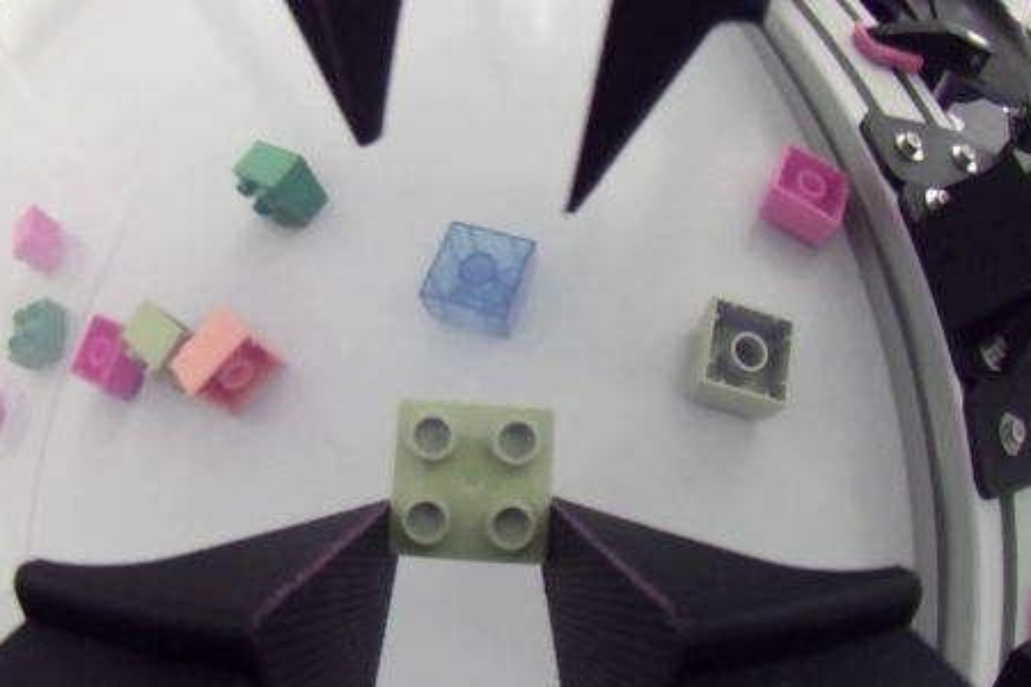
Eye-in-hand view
the lime-green duplo brick z distance from camera: 9.7 centimetres
width of the lime-green duplo brick: 3.0 centimetres
